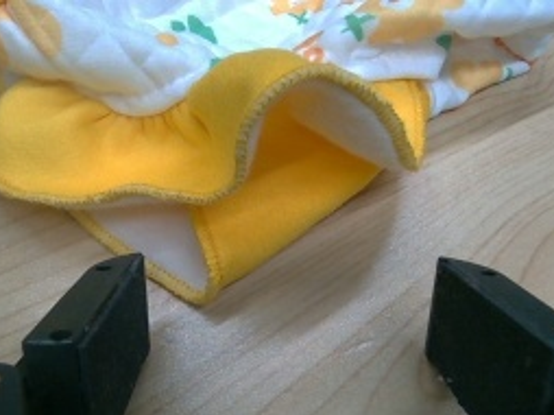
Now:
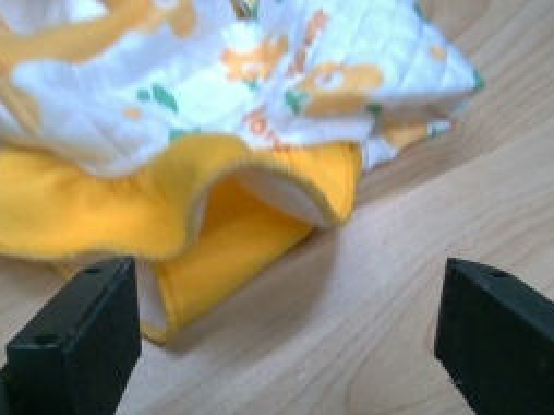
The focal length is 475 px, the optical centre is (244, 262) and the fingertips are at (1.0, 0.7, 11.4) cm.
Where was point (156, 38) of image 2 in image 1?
out of view
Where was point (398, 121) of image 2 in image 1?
[468, 60]
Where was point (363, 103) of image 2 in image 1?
[437, 28]
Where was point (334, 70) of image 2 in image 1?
out of view
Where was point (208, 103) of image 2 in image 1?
[251, 37]
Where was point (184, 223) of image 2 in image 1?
[233, 154]
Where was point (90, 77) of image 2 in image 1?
[118, 4]
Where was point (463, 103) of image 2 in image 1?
[546, 41]
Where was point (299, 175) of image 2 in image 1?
[376, 94]
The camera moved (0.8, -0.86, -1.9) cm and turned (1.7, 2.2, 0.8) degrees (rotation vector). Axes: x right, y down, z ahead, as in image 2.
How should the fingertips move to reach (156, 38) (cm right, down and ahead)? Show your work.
Same point in image 1: out of view, so can't triangulate
Depth by eye: about 15.4 cm
Right of the camera = (x - centre x) * depth / focal length = (156 - 244) * 15.4 / 475 = -2.9 cm
Down from the camera = (y - centre y) * depth / focal length = (38 - 262) * 15.4 / 475 = -7.3 cm
Offset = (right, down, depth) - fingertips = (-2.9, -7.3, 15.4) - (1.0, 0.7, 11.4) = (-3.9, -8.0, 4.0) cm
Between the fingers? no
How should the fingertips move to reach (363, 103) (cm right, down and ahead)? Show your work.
Same point in image 1: (437, 28)
Lens distortion: small
Corrected for the turn = (437, 28) rotated by (-1.7, -2.2, -0.8) degrees = (410, 46)
Parallax in y = 46 - 103 = -57 px
Pixels from centre = 46 - 262 = -216 px
Depth = (focal length * move down - pixels from centre * move ahead) / parallax = (475 * (-0.86) - (-216) * (-1.9)) / (-57) = (-408.5 - 410.4) / (-57) = -818.9 / (-57) = 14.4 cm
Right of the camera = (x - centre x) * depth / focal length = (363 - 244) * 14.4 / 475 = 3.6 cm
Down from the camera = (y - centre y) * depth / focal length = (103 - 262) * 14.4 / 475 = -4.8 cm
Offset = (right, down, depth) - fingertips = (3.6, -4.8, 14.4) - (1.0, 0.7, 11.4) = (2.6, -5.5, 3.0) cm
Between the fingers? no
